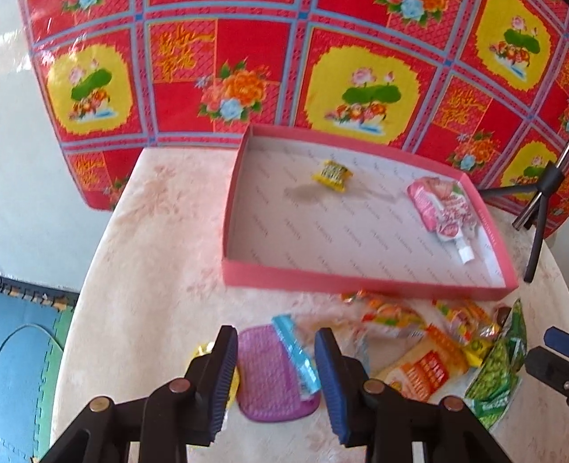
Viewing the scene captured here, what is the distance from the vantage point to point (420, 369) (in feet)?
0.469

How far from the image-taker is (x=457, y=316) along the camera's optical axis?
0.553ft

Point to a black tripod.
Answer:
(540, 210)

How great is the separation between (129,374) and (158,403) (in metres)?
0.101

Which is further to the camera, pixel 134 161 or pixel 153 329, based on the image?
pixel 134 161

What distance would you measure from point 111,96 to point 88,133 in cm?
6.1

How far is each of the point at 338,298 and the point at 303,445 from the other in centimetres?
10.6

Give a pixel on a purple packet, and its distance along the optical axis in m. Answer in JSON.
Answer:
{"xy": [270, 377], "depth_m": 0.134}

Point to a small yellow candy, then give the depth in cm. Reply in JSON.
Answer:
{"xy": [332, 175], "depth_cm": 25.3}

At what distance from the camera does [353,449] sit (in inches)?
4.86

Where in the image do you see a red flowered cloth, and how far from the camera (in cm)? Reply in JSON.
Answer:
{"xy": [285, 50], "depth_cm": 20.9}

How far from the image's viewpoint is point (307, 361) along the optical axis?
0.452 feet

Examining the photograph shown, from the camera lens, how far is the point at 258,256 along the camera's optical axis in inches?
7.97

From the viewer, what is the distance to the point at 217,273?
190 mm

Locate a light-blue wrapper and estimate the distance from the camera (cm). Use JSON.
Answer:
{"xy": [298, 352], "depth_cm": 14.2}

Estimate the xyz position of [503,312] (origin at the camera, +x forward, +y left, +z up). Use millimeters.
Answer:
(198, -222, -72)

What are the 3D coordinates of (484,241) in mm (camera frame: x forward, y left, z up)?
(253, -232, -4)

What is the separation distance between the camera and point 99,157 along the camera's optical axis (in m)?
0.277

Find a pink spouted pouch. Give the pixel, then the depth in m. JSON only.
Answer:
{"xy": [445, 210], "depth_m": 0.236}

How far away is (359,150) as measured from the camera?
0.291 metres

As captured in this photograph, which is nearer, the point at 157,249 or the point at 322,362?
the point at 322,362

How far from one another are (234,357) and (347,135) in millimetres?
256

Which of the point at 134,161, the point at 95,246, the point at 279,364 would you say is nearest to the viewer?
the point at 279,364
